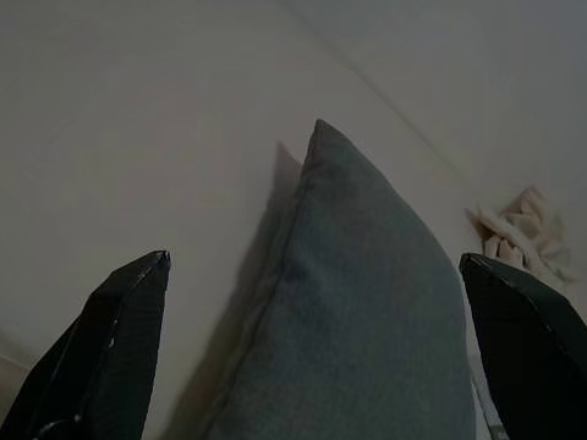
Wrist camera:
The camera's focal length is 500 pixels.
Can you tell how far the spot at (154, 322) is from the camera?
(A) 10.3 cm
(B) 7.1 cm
(A) 10.3 cm
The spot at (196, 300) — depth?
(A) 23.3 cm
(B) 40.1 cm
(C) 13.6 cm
(B) 40.1 cm
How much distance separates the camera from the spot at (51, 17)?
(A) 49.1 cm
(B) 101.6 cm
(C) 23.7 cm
(A) 49.1 cm
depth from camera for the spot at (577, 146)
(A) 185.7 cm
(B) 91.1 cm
(B) 91.1 cm
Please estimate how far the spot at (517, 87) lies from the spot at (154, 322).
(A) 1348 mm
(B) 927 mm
(B) 927 mm
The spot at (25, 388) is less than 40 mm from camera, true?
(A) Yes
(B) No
(B) No
